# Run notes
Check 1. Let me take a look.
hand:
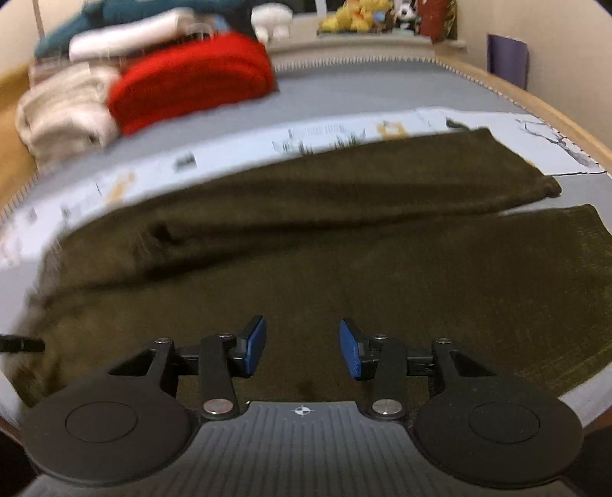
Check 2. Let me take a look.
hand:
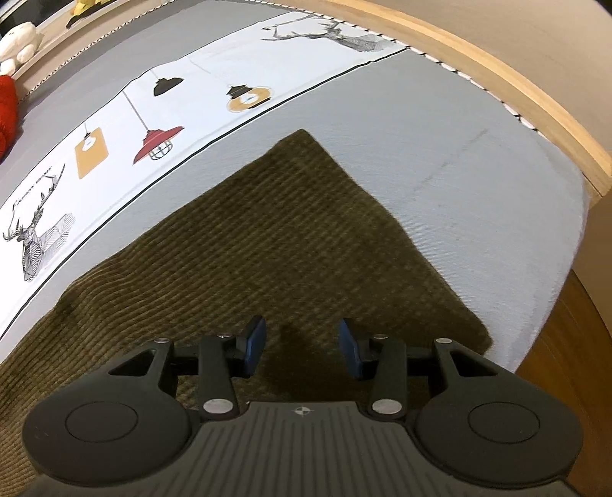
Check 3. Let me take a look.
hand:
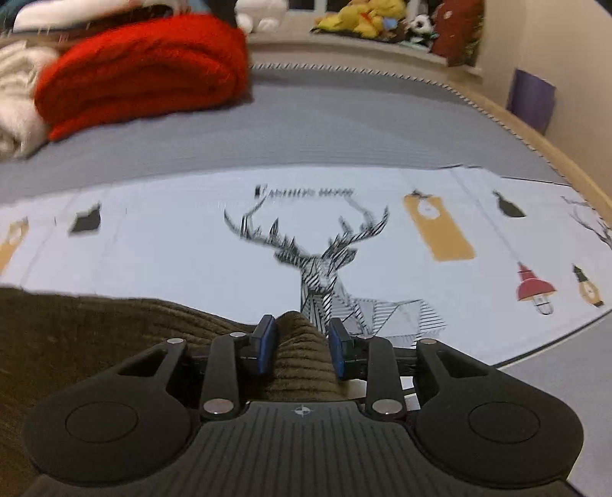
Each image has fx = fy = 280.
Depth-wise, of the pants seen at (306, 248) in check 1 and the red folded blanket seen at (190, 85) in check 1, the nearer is the pants.
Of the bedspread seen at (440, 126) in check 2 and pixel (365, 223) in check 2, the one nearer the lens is pixel (365, 223) in check 2.
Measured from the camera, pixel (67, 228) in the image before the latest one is 28.0 cm away.
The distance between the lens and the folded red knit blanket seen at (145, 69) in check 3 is 45.1 cm.
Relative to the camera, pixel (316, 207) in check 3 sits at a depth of 32.7 cm.
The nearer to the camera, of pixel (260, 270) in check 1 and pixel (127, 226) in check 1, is pixel (260, 270) in check 1.
